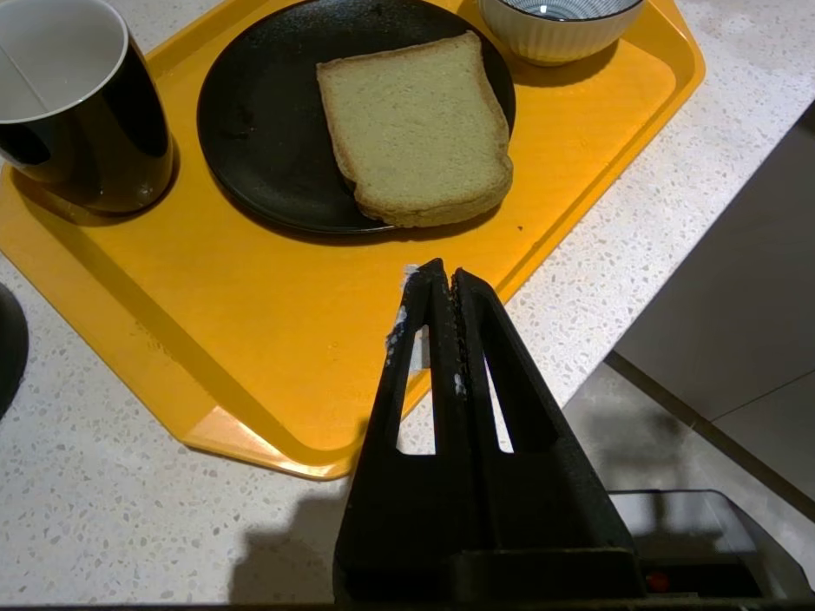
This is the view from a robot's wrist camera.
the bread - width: 104 millimetres
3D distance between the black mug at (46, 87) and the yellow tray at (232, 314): 163 millimetres
